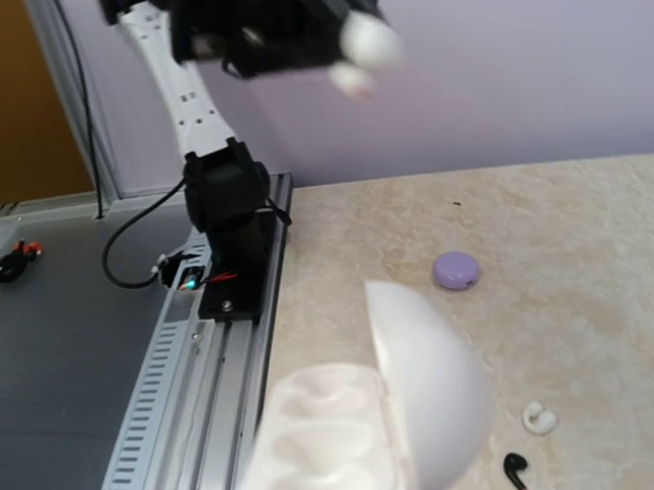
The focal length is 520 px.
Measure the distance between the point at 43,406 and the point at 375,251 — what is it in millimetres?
404

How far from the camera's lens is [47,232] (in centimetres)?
76.8

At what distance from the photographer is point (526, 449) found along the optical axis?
380 mm

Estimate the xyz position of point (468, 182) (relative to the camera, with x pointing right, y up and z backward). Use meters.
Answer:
(0.205, 0.088, -0.711)

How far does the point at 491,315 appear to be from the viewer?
50.2 cm

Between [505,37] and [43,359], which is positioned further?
[505,37]

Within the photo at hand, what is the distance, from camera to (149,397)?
1.561 feet

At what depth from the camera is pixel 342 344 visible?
0.501 m

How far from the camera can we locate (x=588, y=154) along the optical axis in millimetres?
771

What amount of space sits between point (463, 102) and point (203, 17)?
583 millimetres

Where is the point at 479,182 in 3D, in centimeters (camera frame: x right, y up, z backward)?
(22.0, 8.8, -70.7)

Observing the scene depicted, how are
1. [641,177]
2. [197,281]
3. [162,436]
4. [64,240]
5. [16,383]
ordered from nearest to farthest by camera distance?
1. [162,436]
2. [16,383]
3. [197,281]
4. [641,177]
5. [64,240]

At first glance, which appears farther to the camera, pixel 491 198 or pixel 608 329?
pixel 491 198

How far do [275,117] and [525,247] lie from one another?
397 millimetres

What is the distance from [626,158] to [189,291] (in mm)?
646

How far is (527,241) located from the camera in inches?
23.13

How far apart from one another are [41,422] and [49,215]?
1.468 ft

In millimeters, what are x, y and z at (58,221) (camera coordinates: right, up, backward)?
(-427, 39, -792)

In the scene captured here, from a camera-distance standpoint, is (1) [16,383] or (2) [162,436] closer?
(2) [162,436]

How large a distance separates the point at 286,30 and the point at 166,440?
1.200 feet

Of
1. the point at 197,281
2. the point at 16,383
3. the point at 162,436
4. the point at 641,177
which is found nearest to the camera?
the point at 162,436

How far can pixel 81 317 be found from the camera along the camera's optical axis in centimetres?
58.7

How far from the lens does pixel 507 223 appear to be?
0.621 metres
